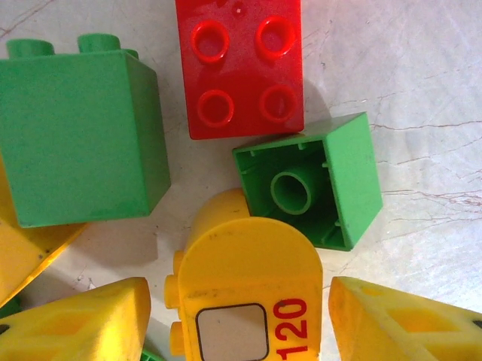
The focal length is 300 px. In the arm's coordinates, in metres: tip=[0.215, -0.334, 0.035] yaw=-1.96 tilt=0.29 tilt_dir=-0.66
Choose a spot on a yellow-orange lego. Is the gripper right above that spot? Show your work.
Yellow-orange lego: at (243, 287)
Going straight down, the gripper lands at: (239, 293)
Error right in the image ≈ 0.000 m
Error up in the image ≈ 0.012 m
Image right, in the arm's axes = (cos(yaw), sin(yaw)) = (cos(-1.96), sin(-1.96)) = (-0.379, -0.925)
Image up, in the arm's axes = (-sin(yaw), cos(yaw)) = (0.925, -0.379)
Move = error right · image right + error up · image up = 0.000 · (-0.379, -0.925) + 0.012 · (0.925, -0.379) = (0.011, -0.005) m
Goal = tip + move = (0.215, -0.334) + (0.011, -0.005) = (0.226, -0.339) m
Distance to move = √(0.011² + (-0.005)²) = 0.012 m
Lined up (within 0.02 m)? 0.012 < 0.02, so yes
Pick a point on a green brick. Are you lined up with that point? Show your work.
Green brick: at (312, 180)
Going straight down, the gripper lands at: (239, 293)
Error right in the image ≈ 0.019 m
Error up in the image ≈ 0.037 m
Image right, in the arm's axes = (cos(yaw), sin(yaw)) = (cos(-1.96), sin(-1.96)) = (-0.379, -0.925)
Image up, in the arm's axes = (-sin(yaw), cos(yaw)) = (0.925, -0.379)
Move = error right · image right + error up · image up = 0.019 · (-0.379, -0.925) + 0.037 · (0.925, -0.379) = (0.027, -0.032) m
Goal = tip + move = (0.215, -0.334) + (0.027, -0.032) = (0.242, -0.366) m
Distance to move = √(0.027² + (-0.032)²) = 0.042 m
Lined up (within 0.02 m)? 0.042 ≥ 0.02, so no
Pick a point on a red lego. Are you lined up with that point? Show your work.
Red lego: at (242, 45)
Going straight down, the gripper lands at: (239, 293)
Error right in the image ≈ 0.001 m
Error up in the image ≈ 0.072 m
Image right, in the arm's axes = (cos(yaw), sin(yaw)) = (cos(-1.96), sin(-1.96)) = (-0.379, -0.925)
Image up, in the arm's axes = (-sin(yaw), cos(yaw)) = (0.925, -0.379)
Move = error right · image right + error up · image up = 0.001 · (-0.379, -0.925) + 0.072 · (0.925, -0.379) = (0.066, -0.028) m
Goal = tip + move = (0.215, -0.334) + (0.066, -0.028) = (0.281, -0.362) m
Distance to move = √(0.066² + (-0.028)²) = 0.072 m
Lined up (within 0.02 m)? 0.072 ≥ 0.02, so no
